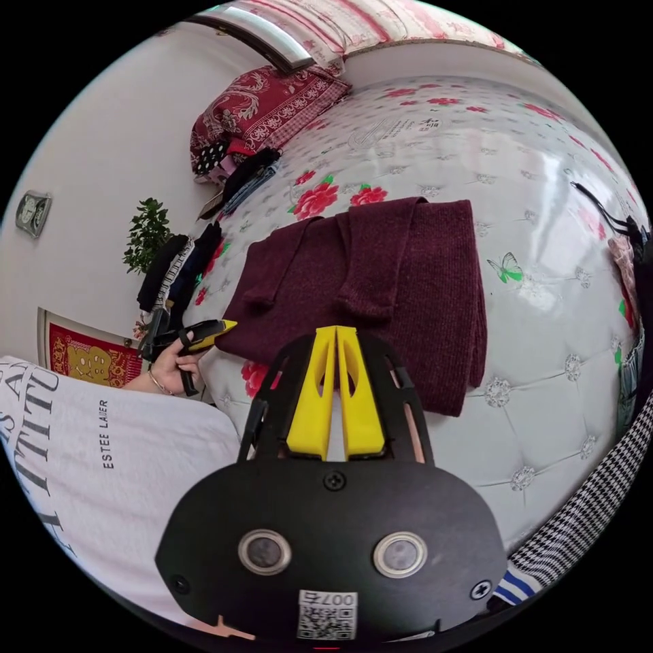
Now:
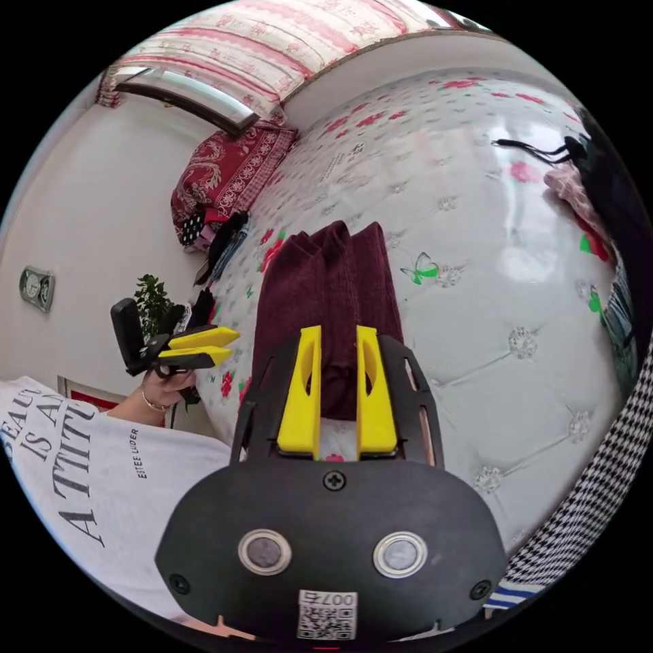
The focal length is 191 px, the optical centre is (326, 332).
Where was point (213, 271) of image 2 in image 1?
[226, 205]
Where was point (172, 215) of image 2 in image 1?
[190, 141]
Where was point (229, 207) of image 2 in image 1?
[259, 141]
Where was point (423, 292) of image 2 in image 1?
[508, 293]
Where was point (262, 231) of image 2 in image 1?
[298, 172]
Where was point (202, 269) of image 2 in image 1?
[212, 202]
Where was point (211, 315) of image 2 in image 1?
[216, 254]
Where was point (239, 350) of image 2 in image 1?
hidden
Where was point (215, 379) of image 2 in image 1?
hidden
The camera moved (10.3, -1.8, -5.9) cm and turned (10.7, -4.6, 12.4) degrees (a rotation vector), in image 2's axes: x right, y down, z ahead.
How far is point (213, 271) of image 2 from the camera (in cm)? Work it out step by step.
Same point in image 1: (226, 205)
Lens distortion: too large to triangulate
Depth by eye: about 91.5 cm
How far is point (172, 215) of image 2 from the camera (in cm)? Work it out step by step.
Same point in image 1: (190, 141)
Lens distortion: too large to triangulate
Depth by eye: about 109.5 cm
